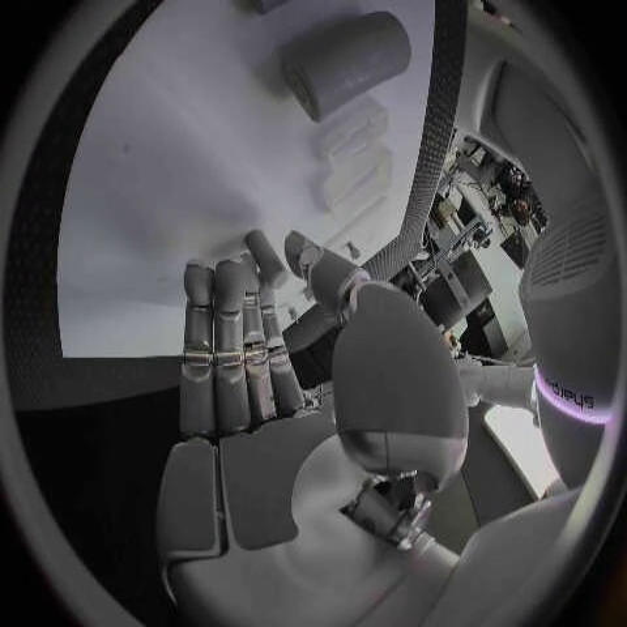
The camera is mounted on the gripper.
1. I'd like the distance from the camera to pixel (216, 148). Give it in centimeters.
Roughly 7.2 centimeters from the viewpoint.
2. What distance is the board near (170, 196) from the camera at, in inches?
The board near (170, 196) sits about 2.9 inches away.
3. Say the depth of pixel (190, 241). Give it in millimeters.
About 104 millimeters from the camera.
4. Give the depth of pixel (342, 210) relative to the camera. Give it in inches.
I'd estimate 7.0 inches.
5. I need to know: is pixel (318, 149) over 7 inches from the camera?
no
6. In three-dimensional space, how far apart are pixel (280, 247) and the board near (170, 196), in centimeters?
Roughly 11.2 centimeters in a straight line.
